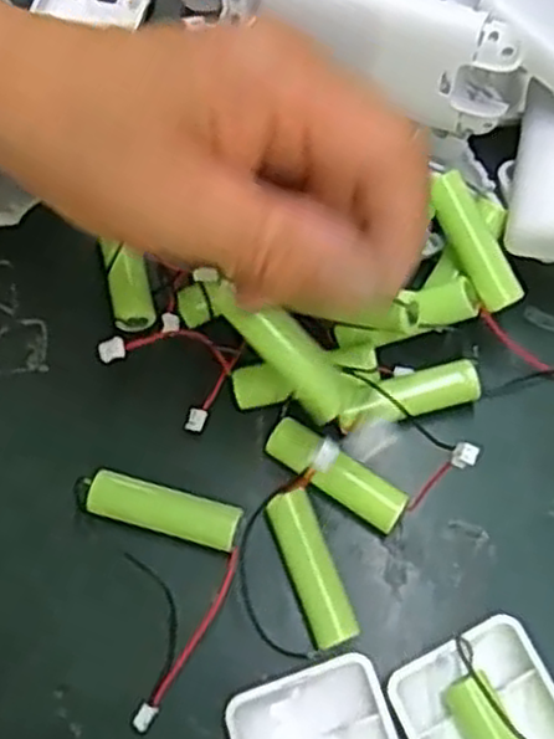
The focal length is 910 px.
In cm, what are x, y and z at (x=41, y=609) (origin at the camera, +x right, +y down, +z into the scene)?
(-7.5, 7.6, 30.2)

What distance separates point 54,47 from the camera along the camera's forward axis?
24.1cm

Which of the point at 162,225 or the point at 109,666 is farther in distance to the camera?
the point at 109,666

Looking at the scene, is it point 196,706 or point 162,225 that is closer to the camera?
point 162,225

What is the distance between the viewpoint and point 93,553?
0.310 metres

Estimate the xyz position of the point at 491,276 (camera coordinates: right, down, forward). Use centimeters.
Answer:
(7.2, -3.1, 30.3)

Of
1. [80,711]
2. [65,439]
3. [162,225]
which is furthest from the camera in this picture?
[65,439]

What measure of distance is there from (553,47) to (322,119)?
0.133m

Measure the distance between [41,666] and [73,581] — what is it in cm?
2.6

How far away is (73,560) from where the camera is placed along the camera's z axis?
1.012 feet

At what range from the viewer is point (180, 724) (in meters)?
0.293

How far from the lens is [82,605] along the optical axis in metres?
0.304

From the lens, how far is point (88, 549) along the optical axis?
1.018ft

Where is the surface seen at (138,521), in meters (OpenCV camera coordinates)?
(-0.044, 0.048, 0.302)

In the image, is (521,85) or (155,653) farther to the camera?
(521,85)

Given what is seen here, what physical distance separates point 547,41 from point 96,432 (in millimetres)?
207

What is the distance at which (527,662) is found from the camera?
282 mm

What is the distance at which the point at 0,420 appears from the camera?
1.067 feet

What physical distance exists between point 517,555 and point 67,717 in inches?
5.88

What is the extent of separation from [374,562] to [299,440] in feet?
0.152

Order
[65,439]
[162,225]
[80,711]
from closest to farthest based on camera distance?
[162,225] < [80,711] < [65,439]

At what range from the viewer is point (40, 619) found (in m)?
0.301

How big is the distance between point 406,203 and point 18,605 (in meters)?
0.182
